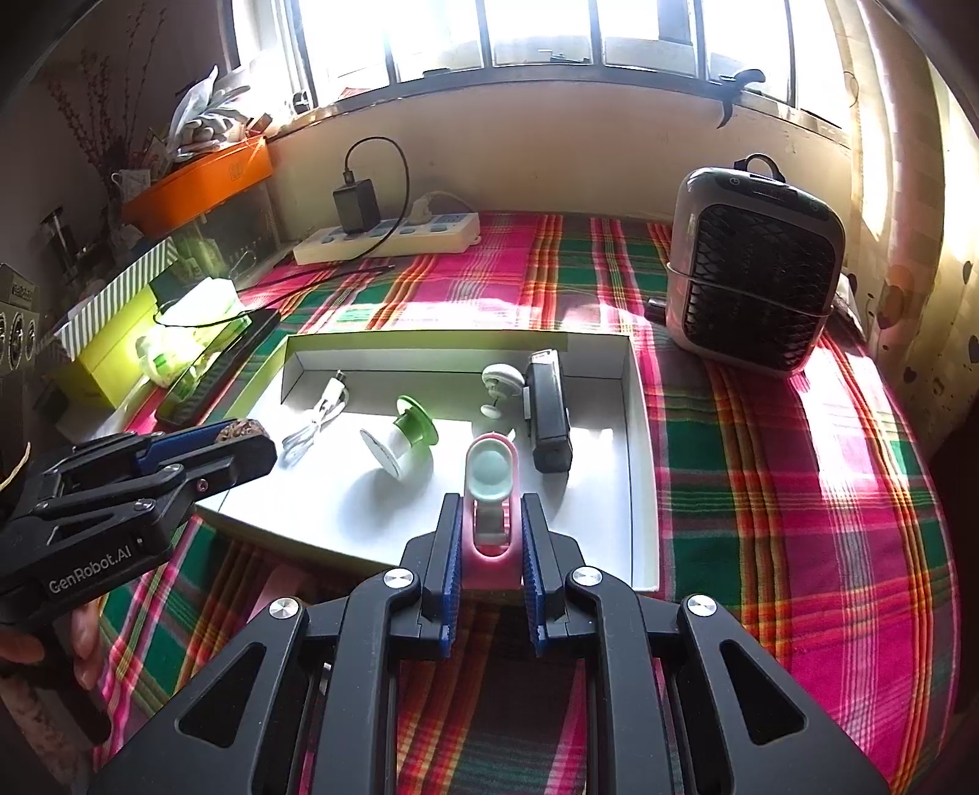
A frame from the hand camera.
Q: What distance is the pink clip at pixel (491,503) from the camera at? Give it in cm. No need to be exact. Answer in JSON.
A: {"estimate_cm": 11}
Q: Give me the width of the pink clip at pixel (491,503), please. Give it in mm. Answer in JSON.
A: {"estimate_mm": 17}
